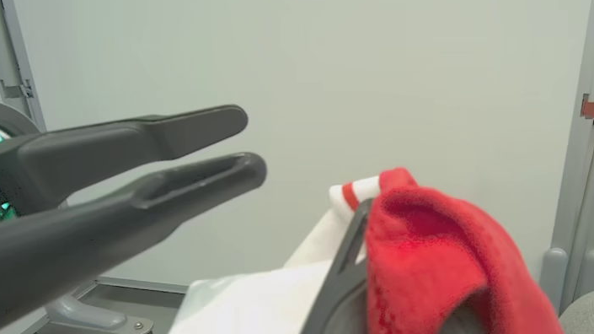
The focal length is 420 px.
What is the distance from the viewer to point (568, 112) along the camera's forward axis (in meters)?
0.569

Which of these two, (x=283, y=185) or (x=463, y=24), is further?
(x=283, y=185)

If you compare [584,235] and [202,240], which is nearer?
[584,235]

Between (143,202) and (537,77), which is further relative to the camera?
(537,77)

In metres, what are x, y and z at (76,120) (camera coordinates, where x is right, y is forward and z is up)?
(-0.410, 0.869, 0.087)

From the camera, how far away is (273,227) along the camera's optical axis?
31.94 inches

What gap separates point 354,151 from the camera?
70.8 centimetres

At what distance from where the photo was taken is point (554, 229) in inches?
24.79

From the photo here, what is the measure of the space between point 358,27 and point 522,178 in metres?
0.360

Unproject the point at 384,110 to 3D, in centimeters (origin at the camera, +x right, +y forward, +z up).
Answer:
(14.4, 66.8, 9.1)

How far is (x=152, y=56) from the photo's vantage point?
77.6cm

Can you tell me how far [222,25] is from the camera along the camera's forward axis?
0.715 m

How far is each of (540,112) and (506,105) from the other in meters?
0.053

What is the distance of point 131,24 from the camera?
30.24 inches

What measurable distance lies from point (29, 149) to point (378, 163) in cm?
58.8

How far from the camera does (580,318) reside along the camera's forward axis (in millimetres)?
383

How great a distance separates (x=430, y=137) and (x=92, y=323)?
71.7cm
